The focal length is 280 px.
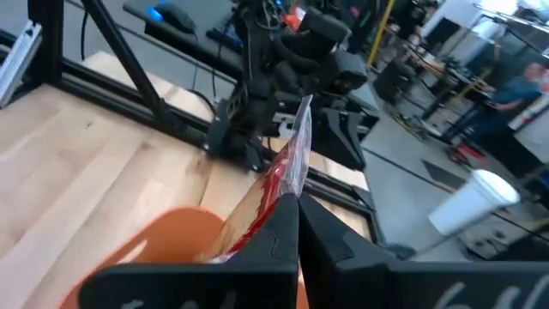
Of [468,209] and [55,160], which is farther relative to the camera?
[468,209]

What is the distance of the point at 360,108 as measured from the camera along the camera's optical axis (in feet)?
1.220

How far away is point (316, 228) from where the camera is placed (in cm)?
7.5

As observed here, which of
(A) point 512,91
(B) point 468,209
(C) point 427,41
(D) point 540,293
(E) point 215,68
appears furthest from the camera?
(C) point 427,41

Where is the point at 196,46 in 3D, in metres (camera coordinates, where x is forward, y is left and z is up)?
(0.749, 0.207, 0.296)

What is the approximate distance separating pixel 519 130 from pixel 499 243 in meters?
1.845

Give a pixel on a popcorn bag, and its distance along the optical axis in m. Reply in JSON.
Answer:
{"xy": [287, 167], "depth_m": 0.118}

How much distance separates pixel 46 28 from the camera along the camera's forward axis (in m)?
0.440

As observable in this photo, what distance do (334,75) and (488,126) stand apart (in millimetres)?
4051

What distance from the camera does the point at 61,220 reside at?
0.356 m

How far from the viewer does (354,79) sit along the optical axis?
33.9 cm

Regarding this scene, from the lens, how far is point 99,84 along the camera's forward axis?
0.536 metres

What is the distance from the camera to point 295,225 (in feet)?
0.250

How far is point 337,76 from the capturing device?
0.331m

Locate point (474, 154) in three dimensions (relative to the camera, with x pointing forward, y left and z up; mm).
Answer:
(3562, -2617, 10)

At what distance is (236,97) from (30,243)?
35.7cm

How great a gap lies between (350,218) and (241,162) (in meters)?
0.281
